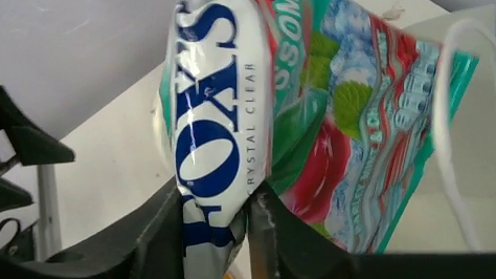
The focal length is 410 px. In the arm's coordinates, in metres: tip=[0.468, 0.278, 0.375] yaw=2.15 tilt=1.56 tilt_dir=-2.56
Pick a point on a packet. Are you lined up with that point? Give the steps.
Packet: at (257, 101)
Where the gripper would land if lowered vertically: (219, 183)
Error right in the picture ≈ 0.029 m
Error up in the picture ≈ 0.004 m
Picture right, in the arm's axes = (cos(yaw), sin(yaw)) = (cos(2.15), sin(2.15)) = (-0.547, 0.837)
Picture up, in the arm's axes = (-sin(yaw), cos(yaw)) = (-0.837, -0.547)
Move = error right * picture right + error up * picture up = 0.029 * (-0.547, 0.837) + 0.004 * (-0.837, -0.547) = (-0.019, 0.022) m
Target = tip + move = (0.468, 0.278) + (-0.019, 0.022) = (0.449, 0.300) m
Distance to move = sqrt((-0.019)^2 + 0.022^2) = 0.029 m
Lined up (within 0.02 m)? 0.029 >= 0.02, so no
